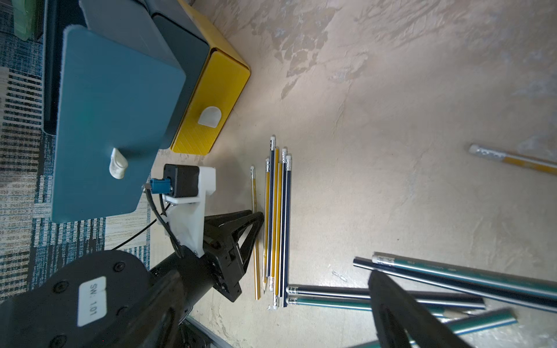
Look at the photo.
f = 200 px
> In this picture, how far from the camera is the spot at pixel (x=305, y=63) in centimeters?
26.3
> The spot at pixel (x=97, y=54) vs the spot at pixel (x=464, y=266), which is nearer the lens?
spot at pixel (x=97, y=54)
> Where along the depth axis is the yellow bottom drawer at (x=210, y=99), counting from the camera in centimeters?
32.0
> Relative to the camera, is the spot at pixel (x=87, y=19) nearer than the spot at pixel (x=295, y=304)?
Yep
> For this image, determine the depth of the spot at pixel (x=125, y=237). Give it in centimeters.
63.0
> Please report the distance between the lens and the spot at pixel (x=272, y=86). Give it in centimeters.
30.0
